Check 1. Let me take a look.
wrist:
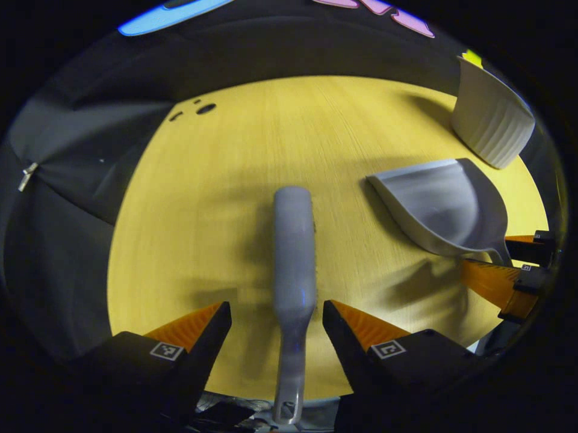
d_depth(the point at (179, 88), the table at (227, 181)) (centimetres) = 8.1
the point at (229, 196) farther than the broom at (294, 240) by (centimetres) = 9.0
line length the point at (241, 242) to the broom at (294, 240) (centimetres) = 8.5
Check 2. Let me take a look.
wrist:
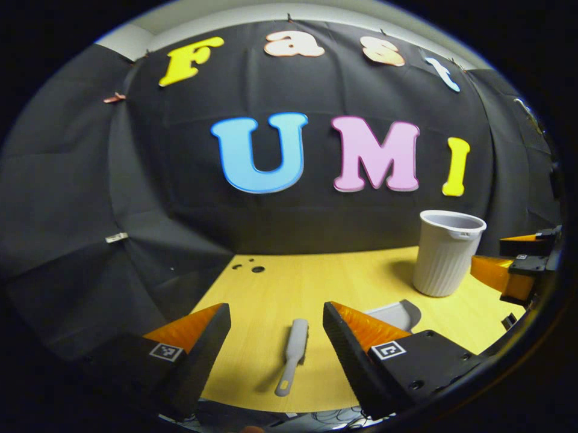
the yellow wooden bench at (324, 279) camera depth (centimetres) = 61.3
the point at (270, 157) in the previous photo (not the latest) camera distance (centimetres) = 26.1
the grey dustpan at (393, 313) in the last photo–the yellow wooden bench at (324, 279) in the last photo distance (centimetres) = 27.5
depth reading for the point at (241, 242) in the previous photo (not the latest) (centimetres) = 21.1
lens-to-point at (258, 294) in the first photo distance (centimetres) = 18.4
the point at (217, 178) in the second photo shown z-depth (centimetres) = 62.7
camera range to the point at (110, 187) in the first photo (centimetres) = 40.4
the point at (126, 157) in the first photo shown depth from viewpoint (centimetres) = 40.9
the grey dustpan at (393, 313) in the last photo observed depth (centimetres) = 39.0
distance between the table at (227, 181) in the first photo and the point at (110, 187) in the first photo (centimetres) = 49.9
